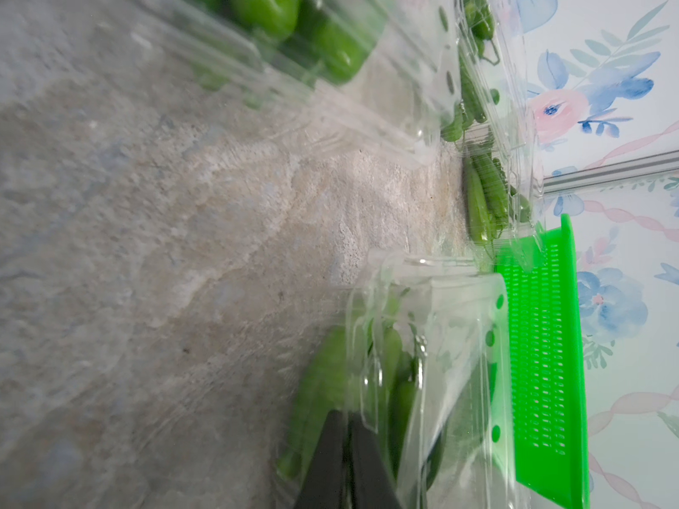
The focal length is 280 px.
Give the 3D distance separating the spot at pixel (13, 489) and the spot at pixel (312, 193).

5.2 inches

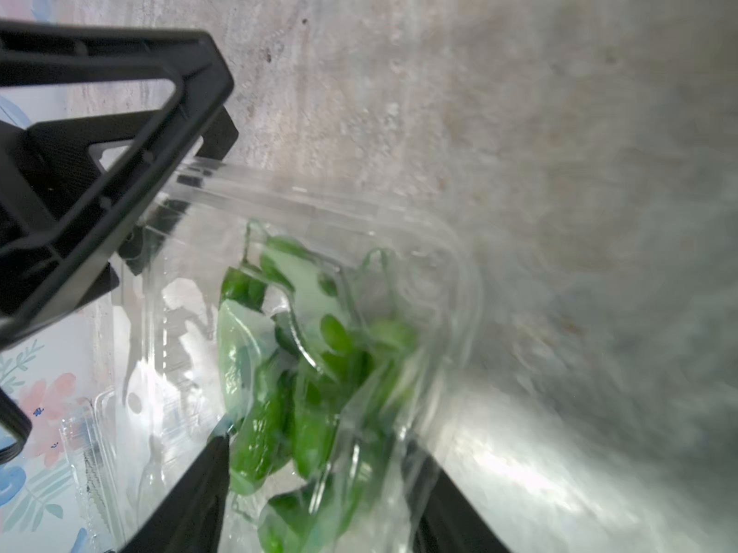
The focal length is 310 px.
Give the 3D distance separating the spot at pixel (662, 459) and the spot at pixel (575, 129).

3.5 inches

